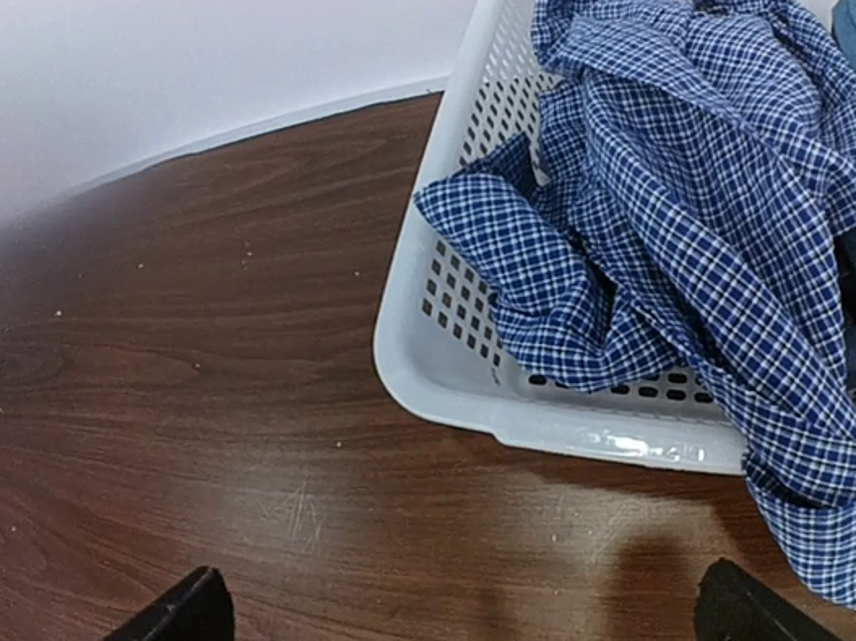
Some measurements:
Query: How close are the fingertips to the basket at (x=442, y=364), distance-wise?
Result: about 166 mm
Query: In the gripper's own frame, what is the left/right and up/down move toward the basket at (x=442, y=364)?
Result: left 9 mm, down 37 mm
